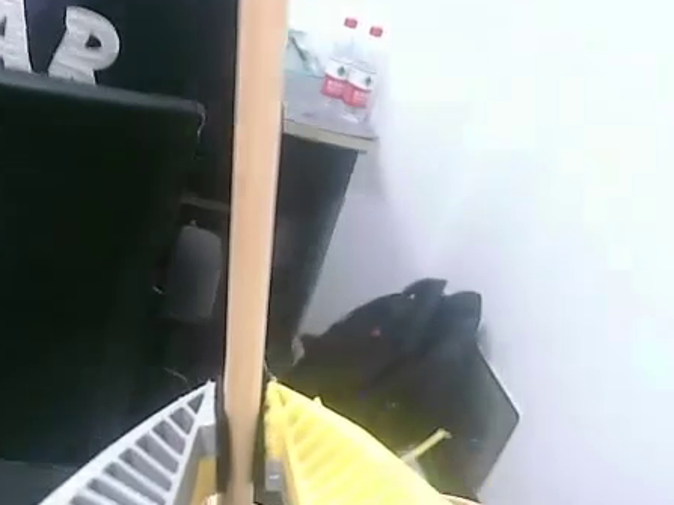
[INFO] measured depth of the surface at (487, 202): 1.75 m
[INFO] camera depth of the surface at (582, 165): 1.42 m
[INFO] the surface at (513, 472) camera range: 1.51 m
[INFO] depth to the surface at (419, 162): 1.80 m
